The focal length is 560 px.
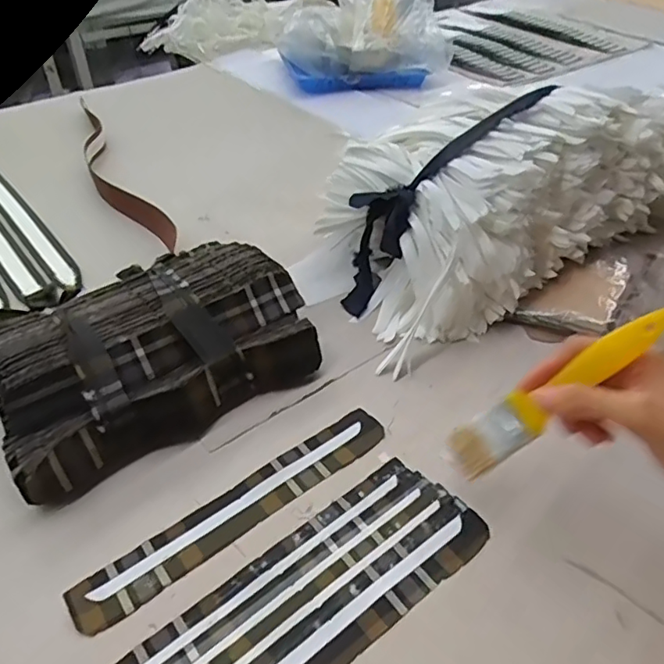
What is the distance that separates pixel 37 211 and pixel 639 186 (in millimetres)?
755

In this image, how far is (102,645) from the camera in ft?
1.176

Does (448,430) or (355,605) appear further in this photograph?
(448,430)

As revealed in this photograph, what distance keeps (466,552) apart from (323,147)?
0.688 meters

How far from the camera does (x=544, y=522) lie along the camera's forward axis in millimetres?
412

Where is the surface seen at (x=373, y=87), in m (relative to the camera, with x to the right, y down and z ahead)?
(0.083, -0.492, 1.138)

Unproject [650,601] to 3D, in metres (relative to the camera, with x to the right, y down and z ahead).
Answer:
(0.208, 0.176, 0.369)

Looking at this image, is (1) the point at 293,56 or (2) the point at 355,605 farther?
(1) the point at 293,56

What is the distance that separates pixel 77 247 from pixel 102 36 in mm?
2017

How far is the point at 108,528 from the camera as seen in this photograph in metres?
0.423

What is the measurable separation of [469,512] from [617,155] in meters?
0.420

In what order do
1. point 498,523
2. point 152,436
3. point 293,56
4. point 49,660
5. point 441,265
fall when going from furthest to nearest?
point 293,56 → point 441,265 → point 152,436 → point 498,523 → point 49,660

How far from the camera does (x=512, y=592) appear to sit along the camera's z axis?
379 millimetres

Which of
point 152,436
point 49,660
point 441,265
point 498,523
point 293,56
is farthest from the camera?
point 293,56

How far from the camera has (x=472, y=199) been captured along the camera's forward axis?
548 mm

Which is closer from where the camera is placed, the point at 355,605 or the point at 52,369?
the point at 355,605

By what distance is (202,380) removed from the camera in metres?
0.478

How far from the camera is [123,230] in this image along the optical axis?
73.5 centimetres

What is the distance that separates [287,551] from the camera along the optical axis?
0.402 m

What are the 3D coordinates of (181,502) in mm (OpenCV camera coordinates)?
(-116, 132, 437)

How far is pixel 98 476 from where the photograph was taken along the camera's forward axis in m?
0.448

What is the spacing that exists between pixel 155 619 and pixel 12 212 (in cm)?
62.6

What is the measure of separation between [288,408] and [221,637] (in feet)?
0.646
